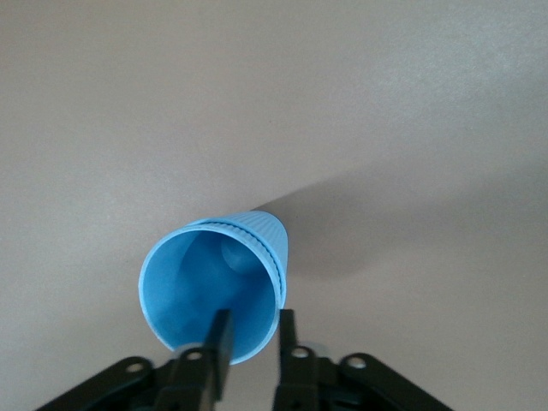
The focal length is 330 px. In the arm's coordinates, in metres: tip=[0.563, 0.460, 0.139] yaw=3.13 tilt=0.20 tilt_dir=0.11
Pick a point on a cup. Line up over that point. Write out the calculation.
Cup: pixel (217, 263)
Going straight down, the gripper lands at: (292, 253)
Error right in the picture ≈ -0.052 m
Error up in the picture ≈ 0.002 m
Picture right, in the arm's axes = (cos(yaw), sin(yaw)) = (cos(3.13), sin(3.13)) = (-1.000, 0.012)
Picture up, in the arm's axes = (-sin(yaw), cos(yaw)) = (-0.012, -1.000)
Move = error right * picture right + error up * picture up = -0.052 * (-1.000, 0.012) + 0.002 * (-0.012, -1.000) = (0.052, -0.003) m
Goal = tip + move = (0.563, 0.460) + (0.052, -0.003) = (0.615, 0.457) m
Distance to move = sqrt(0.052^2 + (-0.003)^2) = 0.052 m
Lined up to begin with (within 0.02 m)? 0.052 >= 0.02, so no
